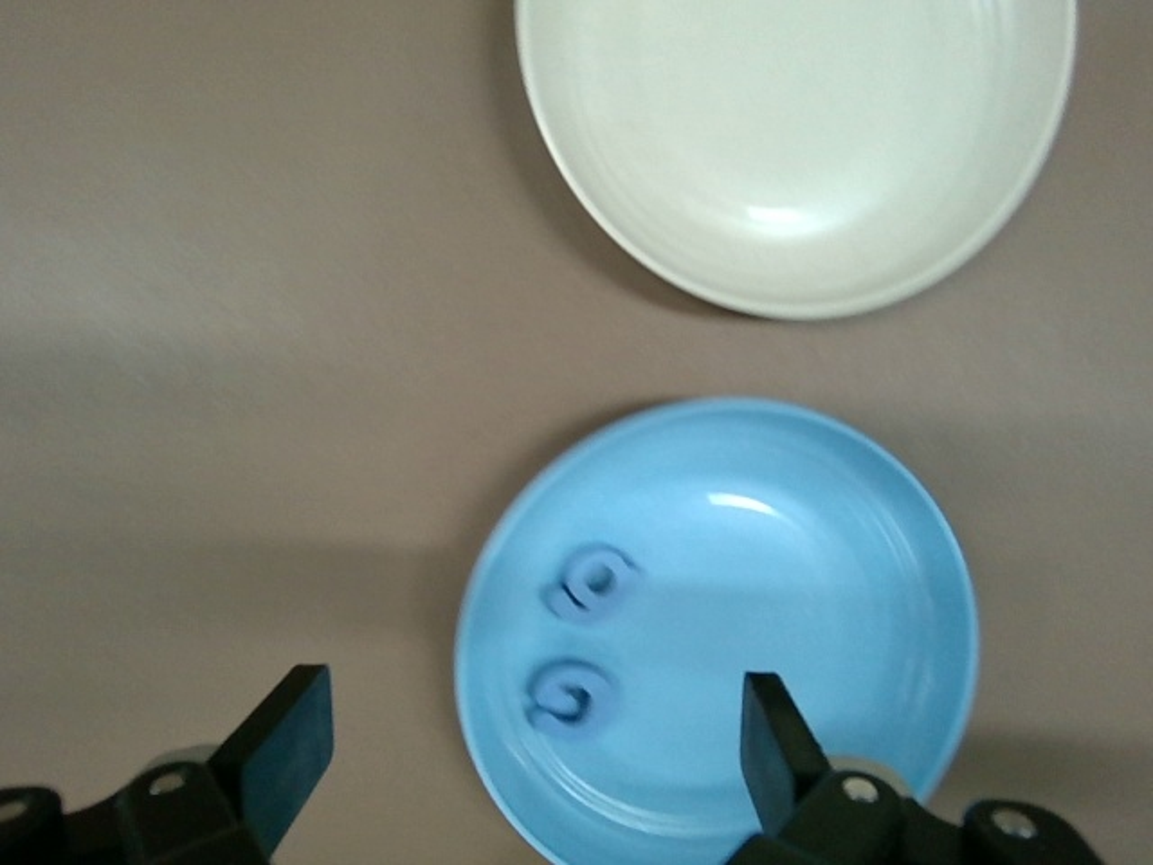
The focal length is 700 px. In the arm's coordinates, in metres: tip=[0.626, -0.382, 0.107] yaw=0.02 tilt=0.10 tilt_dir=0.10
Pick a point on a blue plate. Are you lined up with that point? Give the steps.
Blue plate: pixel (714, 539)
Where the gripper would land: (529, 582)
Gap right in the image ≈ 0.073 m
Gap up in the image ≈ 0.013 m
Image right, in the arm's axes = (cos(yaw), sin(yaw)) = (cos(0.02), sin(0.02)) = (1.000, 0.020)
Image up, in the arm's axes = (-sin(yaw), cos(yaw)) = (-0.020, 1.000)
Move = gap right × image right + gap up × image up = 0.073 × (1.000, 0.020) + 0.013 × (-0.020, 1.000) = (0.073, 0.014) m
Goal = tip + move = (0.626, -0.382) + (0.073, 0.014) = (0.699, -0.368) m
Distance to move = √(0.073² + 0.014²) = 0.074 m
Lined up (within 0.02 m)? 0.074 ≥ 0.02, so no
